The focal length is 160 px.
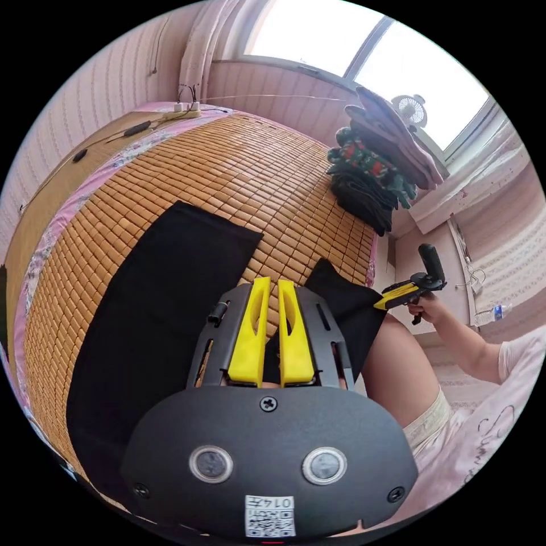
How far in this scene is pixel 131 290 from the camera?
8.72 inches

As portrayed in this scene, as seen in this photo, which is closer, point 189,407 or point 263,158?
point 189,407

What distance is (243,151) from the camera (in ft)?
1.408

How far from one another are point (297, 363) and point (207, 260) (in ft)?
0.870

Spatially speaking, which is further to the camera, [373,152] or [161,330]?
[373,152]

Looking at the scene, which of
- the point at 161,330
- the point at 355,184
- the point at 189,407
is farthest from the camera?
the point at 355,184

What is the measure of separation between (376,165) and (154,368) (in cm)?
66.6

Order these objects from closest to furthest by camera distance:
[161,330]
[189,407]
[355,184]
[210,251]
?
[189,407]
[161,330]
[210,251]
[355,184]

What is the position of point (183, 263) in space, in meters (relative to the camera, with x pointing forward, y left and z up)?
(0.268, 0.168, 0.028)

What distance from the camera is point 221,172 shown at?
1.223 ft

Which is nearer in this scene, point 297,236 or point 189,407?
point 189,407

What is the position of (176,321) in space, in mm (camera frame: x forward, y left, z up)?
(232, 163, -71)

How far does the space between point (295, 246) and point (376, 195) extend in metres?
0.313

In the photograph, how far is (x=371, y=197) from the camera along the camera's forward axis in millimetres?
384

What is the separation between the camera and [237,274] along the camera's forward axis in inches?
11.36

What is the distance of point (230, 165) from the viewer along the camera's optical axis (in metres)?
0.389

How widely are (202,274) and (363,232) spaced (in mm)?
434

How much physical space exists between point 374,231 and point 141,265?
609 mm

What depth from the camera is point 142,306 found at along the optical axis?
221 mm

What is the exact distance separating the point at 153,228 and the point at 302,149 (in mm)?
612

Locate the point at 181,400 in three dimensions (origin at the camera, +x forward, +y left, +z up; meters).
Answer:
(0.044, 0.035, -0.046)

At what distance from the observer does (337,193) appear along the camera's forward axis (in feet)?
1.399

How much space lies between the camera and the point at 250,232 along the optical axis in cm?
32.4
